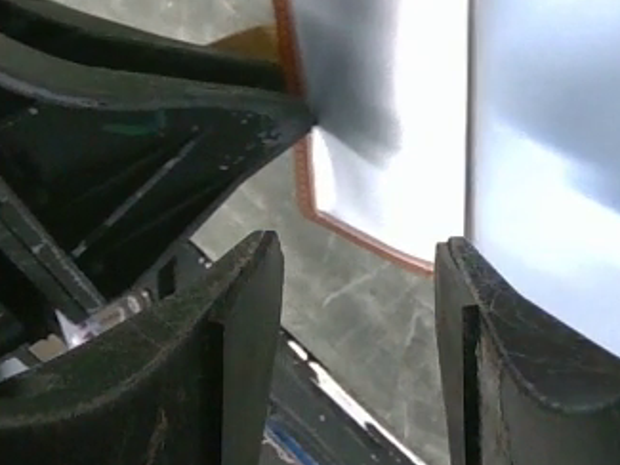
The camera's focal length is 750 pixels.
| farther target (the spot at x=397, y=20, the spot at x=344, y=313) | The spot at x=344, y=313 |
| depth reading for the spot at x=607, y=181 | 6 in |
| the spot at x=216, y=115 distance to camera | 8 in |
